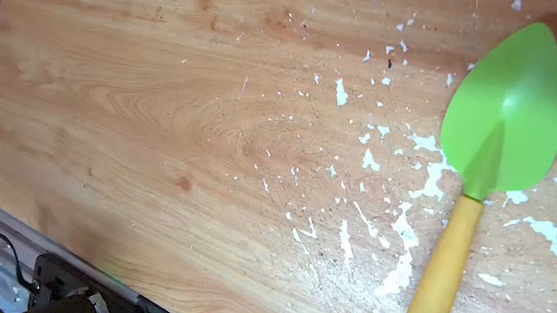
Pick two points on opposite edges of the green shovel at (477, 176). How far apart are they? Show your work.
Real size: about 18.2 cm
Opposite edges: (412, 299), (553, 36)
Size in pixels = sqrt((553 - 412)^2 + (299 - 36)^2) = 298 px
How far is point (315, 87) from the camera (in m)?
0.318
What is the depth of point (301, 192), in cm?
32.1
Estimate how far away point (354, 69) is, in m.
0.305
